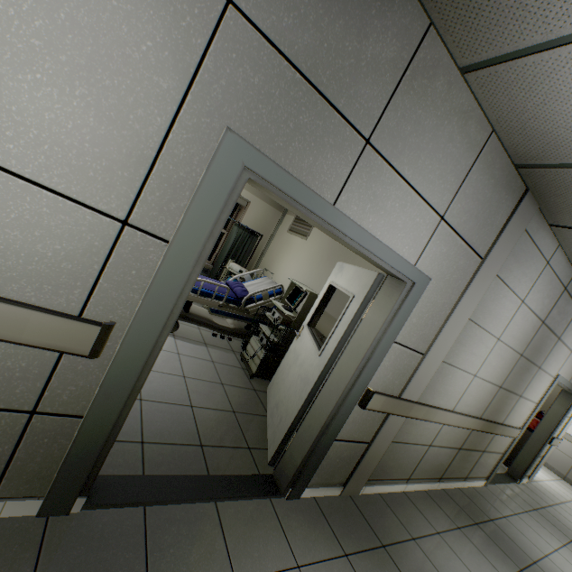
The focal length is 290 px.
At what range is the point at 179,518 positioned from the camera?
1868 mm

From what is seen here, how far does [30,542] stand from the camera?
4.61 ft

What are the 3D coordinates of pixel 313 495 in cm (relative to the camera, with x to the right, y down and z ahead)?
(25, 191, 264)

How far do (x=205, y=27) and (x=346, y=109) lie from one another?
76 cm

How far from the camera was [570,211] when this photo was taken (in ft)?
8.13

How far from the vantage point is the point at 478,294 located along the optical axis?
2701mm

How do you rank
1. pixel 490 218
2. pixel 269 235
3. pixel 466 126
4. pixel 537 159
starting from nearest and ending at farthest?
pixel 466 126 → pixel 537 159 → pixel 490 218 → pixel 269 235

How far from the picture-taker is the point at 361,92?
5.05 ft

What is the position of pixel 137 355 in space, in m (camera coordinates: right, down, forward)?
(-0.75, 0.35, 1.45)

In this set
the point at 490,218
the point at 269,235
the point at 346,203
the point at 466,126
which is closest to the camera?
the point at 346,203

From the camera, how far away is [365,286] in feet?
8.45

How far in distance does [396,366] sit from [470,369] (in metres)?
1.26

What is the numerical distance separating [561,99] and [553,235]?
194 centimetres

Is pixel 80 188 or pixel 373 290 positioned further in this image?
pixel 373 290

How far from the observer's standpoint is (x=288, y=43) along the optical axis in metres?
1.31

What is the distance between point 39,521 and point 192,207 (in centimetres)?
181

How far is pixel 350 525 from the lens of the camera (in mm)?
2542

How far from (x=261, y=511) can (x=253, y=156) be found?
2494mm

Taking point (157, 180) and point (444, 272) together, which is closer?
point (157, 180)

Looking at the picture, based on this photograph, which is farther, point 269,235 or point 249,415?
point 269,235

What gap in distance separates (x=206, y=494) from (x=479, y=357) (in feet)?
9.92

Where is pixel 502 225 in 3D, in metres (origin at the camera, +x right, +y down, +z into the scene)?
(1.91, -0.54, 2.55)

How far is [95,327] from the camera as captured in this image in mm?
1297
